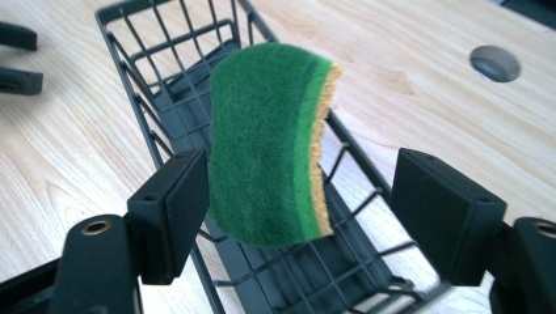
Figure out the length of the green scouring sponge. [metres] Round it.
0.10 m

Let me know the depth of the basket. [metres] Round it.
0.17 m

